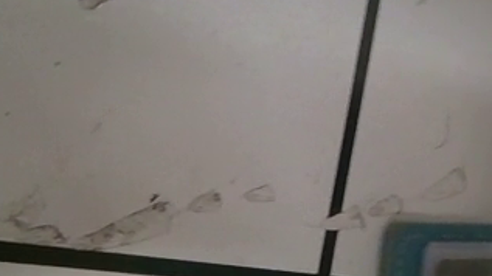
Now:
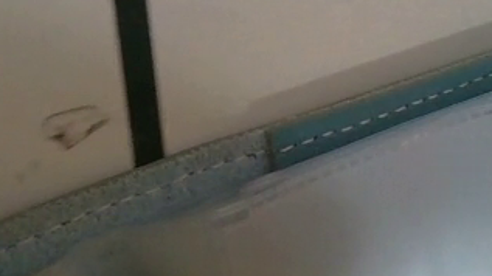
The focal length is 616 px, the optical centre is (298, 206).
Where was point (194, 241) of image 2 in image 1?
out of view
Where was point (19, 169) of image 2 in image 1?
out of view
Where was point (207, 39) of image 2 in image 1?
out of view
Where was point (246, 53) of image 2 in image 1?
out of view
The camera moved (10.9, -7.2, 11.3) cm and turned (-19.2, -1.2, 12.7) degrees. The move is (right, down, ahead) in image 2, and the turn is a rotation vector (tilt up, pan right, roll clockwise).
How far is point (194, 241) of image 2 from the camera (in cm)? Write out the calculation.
Match in image 1: out of view, so can't triangulate
Estimated depth ≈ 8.0 cm
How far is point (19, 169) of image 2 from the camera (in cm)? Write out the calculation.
Match in image 1: out of view, so can't triangulate
Estimated depth ≈ 6.6 cm
